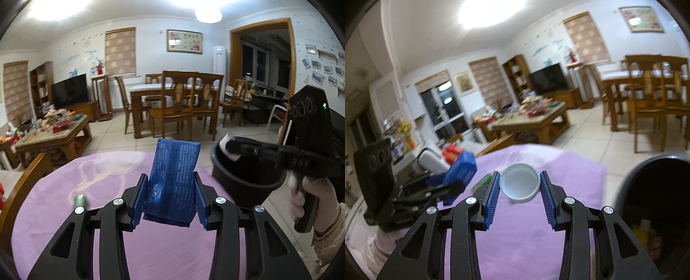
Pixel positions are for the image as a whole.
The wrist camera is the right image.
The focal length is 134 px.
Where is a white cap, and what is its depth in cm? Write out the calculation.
Pixel: (519, 183)
Edges: (499, 181), (540, 184)
Apparent size = √((540 - 499)² + (184 - 181)²) = 41 px
Real size ≈ 3.7 cm
Distance = focal length × real size / apparent size = 134 × 3.7 / 41 = 12.1 cm
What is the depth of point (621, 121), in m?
1.63
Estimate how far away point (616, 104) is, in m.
1.87
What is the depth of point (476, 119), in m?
3.42
